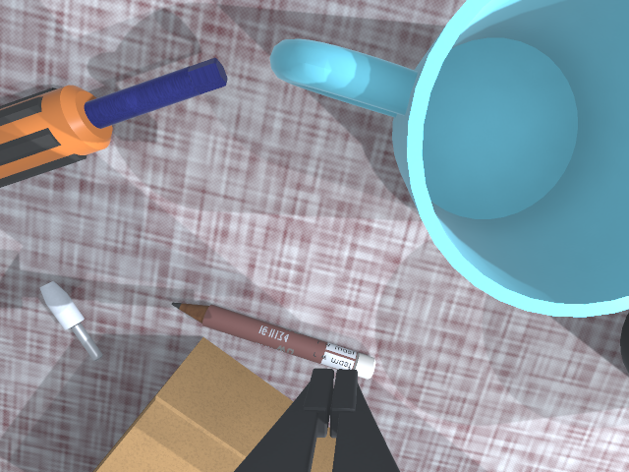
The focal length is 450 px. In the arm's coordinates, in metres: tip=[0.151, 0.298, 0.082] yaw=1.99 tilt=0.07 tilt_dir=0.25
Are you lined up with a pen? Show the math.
Pen: pixel (279, 338)
Where the gripper would land: (347, 303)
Gap right in the picture ≈ -0.028 m
Gap up in the picture ≈ -0.013 m
Picture right, in the arm's axes = (cos(yaw), sin(yaw)) = (cos(1.99), sin(1.99)) = (-0.407, 0.913)
Picture up, in the arm's axes = (-sin(yaw), cos(yaw)) = (-0.913, -0.407)
Move = gap right × picture right + gap up × picture up = -0.028 × (-0.407, 0.913) + (-0.013) × (-0.913, -0.407) = (0.023, -0.020) m
Target = tip + move = (0.151, 0.298) + (0.023, -0.020) = (0.174, 0.278) m
Distance to move = √(0.023² + (-0.020)²) = 0.030 m
Lined up (within 0.02 m)? 0.030 ≥ 0.02, so no
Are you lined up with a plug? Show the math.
Plug: pixel (69, 316)
Where the gripper would land: (347, 303)
Gap right in the picture ≈ -0.115 m
Gap up in the picture ≈ -0.008 m
Picture right, in the arm's axes = (cos(yaw), sin(yaw)) = (cos(1.99), sin(1.99)) = (-0.407, 0.913)
Picture up, in the arm's axes = (-sin(yaw), cos(yaw)) = (-0.913, -0.407)
Move = gap right × picture right + gap up × picture up = -0.115 × (-0.407, 0.913) + (-0.008) × (-0.913, -0.407) = (0.054, -0.102) m
Target = tip + move = (0.151, 0.298) + (0.054, -0.102) = (0.205, 0.196) m
Distance to move = √(0.054² + (-0.102)²) = 0.115 m
Lined up (within 0.02 m)? 0.115 ≥ 0.02, so no
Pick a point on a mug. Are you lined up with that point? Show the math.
Mug: pixel (577, 140)
Where the gripper would land: (347, 303)
Gap right in the picture ≈ 0.085 m
Gap up in the picture ≈ 0.071 m
Picture right, in the arm's axes = (cos(yaw), sin(yaw)) = (cos(1.99), sin(1.99)) = (-0.407, 0.913)
Picture up, in the arm's axes = (-sin(yaw), cos(yaw)) = (-0.913, -0.407)
Move = gap right × picture right + gap up × picture up = 0.085 × (-0.407, 0.913) + 0.071 × (-0.913, -0.407) = (-0.099, 0.049) m
Target = tip + move = (0.151, 0.298) + (-0.099, 0.049) = (0.052, 0.347) m
Distance to move = √((-0.099)² + 0.049²) = 0.110 m
Lined up (within 0.02 m)? 0.110 ≥ 0.02, so no
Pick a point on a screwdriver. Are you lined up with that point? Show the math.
Screwdriver: pixel (63, 126)
Where the gripper would land: (347, 303)
Gap right in the picture ≈ -0.096 m
Gap up in the picture ≈ 0.070 m
Picture right, in the arm's axes = (cos(yaw), sin(yaw)) = (cos(1.99), sin(1.99)) = (-0.407, 0.913)
Picture up, in the arm's axes = (-sin(yaw), cos(yaw)) = (-0.913, -0.407)
Move = gap right × picture right + gap up × picture up = -0.096 × (-0.407, 0.913) + 0.070 × (-0.913, -0.407) = (-0.025, -0.116) m
Target = tip + move = (0.151, 0.298) + (-0.025, -0.116) = (0.126, 0.182) m
Distance to move = √((-0.025)² + (-0.116)²) = 0.119 m
Lined up (within 0.02 m)? 0.119 ≥ 0.02, so no
